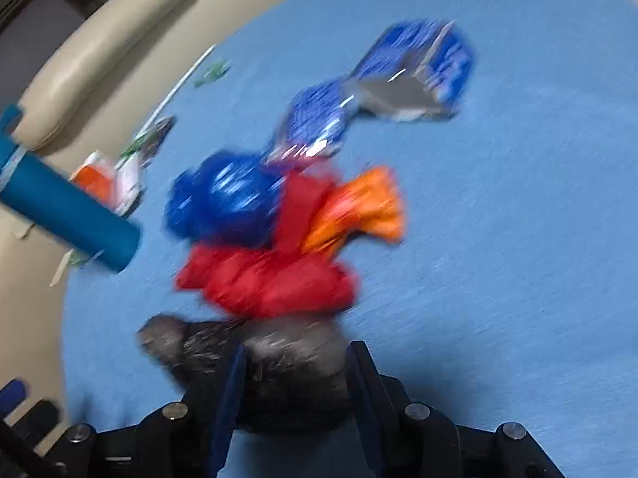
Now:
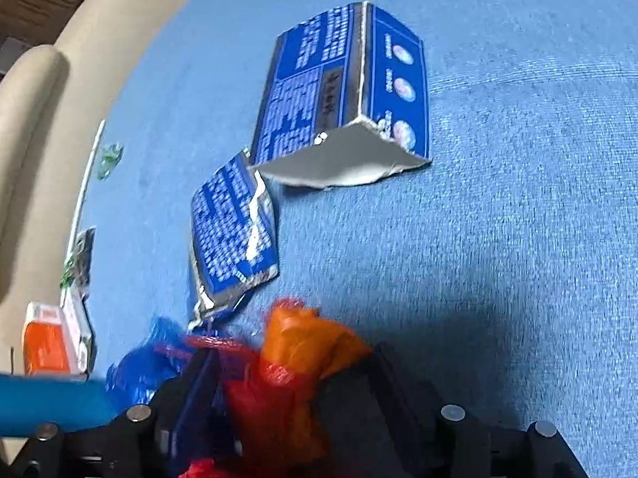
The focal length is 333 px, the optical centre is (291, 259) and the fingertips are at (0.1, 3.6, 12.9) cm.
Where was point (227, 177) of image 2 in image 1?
[325, 90]
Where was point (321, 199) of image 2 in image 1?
[378, 123]
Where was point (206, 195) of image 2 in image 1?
[307, 95]
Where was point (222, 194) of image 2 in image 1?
[318, 97]
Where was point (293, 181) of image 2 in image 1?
[369, 98]
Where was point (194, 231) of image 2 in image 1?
[287, 114]
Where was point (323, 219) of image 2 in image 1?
[374, 133]
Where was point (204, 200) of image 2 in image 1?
[303, 97]
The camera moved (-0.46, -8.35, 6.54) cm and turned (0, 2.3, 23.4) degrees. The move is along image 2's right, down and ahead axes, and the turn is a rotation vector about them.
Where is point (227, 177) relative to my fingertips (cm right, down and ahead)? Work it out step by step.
Match in image 1: (325, 90)
Lens distortion: too large to triangulate
Depth ≈ 16.3 cm
Right of the camera ≈ -3.2 cm
Down from the camera ≈ -4.2 cm
Offset = (right, down, depth) − fingertips = (-3.2, -4.2, 16.3) − (0.1, 3.6, 12.9) = (-3.3, -7.8, 3.4) cm
If I closed now, would that point be between the fingertips? no
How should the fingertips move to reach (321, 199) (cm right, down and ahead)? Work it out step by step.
Match in image 1: (378, 123)
Lens distortion: too large to triangulate
Depth ≈ 15.1 cm
Right of the camera = (x − centre x) × depth ÷ focal length = (321 − 291) × 15.1 ÷ 333 = 1.4 cm
Down from the camera = (y − centre y) × depth ÷ focal length = (199 − 259) × 15.1 ÷ 333 = -2.7 cm
Offset = (right, down, depth) − fingertips = (1.4, -2.7, 15.1) − (0.1, 3.6, 12.9) = (1.3, -6.3, 2.2) cm
If I closed now, would that point be between the fingertips? no
